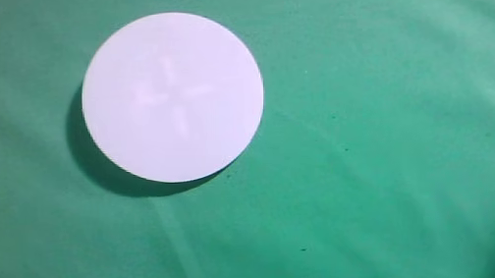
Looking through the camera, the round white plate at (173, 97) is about 33 cm away.
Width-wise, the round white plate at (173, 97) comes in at 12 cm.
